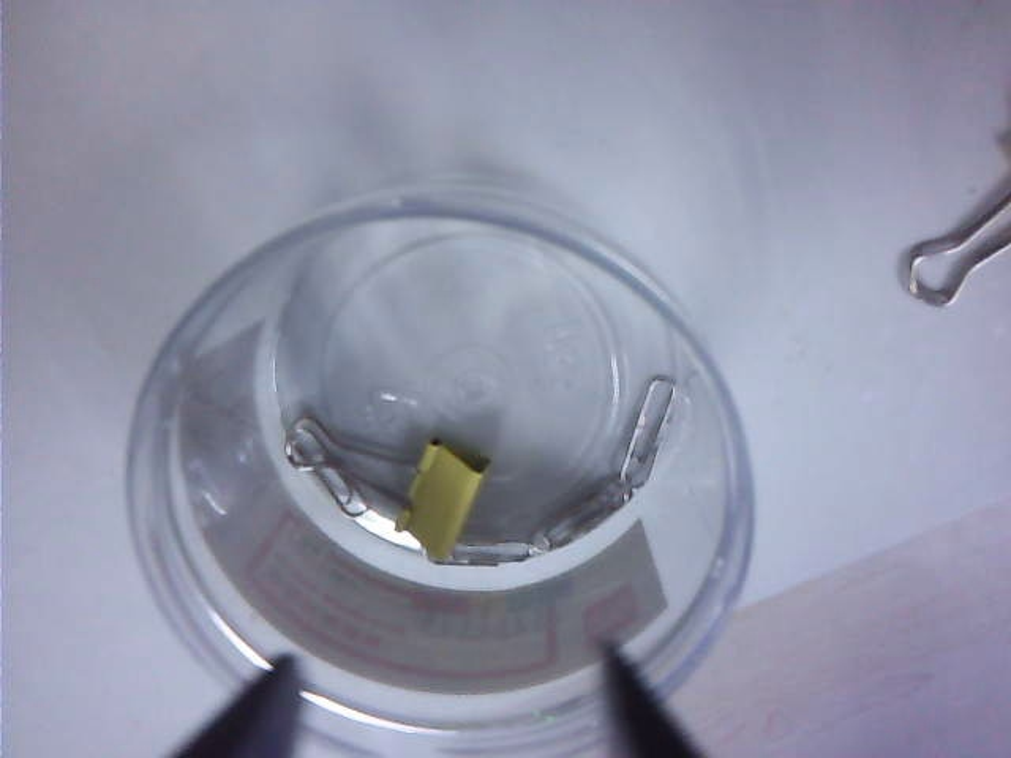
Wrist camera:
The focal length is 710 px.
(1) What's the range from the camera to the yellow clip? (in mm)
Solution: Depth: 172 mm.
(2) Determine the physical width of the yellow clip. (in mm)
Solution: My estimate is 16 mm.
